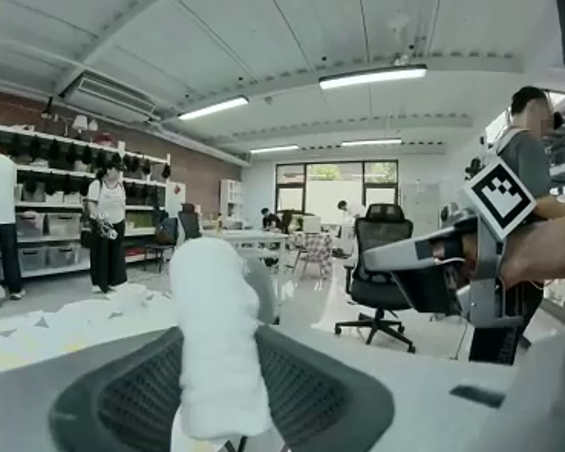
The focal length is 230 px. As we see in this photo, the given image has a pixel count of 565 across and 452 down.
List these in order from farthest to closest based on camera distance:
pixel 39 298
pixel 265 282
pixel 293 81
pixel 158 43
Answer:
1. pixel 293 81
2. pixel 158 43
3. pixel 39 298
4. pixel 265 282

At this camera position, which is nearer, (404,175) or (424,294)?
(424,294)

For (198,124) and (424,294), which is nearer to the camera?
(424,294)

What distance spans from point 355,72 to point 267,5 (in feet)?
3.974

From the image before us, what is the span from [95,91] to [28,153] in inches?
50.53

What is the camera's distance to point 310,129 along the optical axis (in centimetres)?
483.5

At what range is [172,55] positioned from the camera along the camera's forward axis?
88.05 inches

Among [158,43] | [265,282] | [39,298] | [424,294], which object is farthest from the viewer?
[158,43]

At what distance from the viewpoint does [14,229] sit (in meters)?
1.268

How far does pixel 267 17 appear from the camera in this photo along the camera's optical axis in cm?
183.9

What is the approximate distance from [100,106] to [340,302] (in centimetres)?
443.9

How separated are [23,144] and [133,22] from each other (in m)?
1.870

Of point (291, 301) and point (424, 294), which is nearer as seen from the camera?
point (424, 294)

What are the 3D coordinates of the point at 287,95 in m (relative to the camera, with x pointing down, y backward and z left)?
(-2.124, -3.561, -0.158)

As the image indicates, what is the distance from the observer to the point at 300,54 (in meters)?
2.492

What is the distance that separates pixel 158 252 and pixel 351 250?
4775 mm

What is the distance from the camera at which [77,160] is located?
216.1 cm

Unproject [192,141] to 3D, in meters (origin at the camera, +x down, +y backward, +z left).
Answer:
(-1.862, -4.578, 1.901)

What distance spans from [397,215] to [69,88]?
4.427 meters

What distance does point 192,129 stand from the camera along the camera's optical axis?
4796mm

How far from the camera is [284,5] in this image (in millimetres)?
1689

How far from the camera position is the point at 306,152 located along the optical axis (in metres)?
5.956

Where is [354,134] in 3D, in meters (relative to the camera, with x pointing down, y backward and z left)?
(-2.055, -5.208, -1.705)
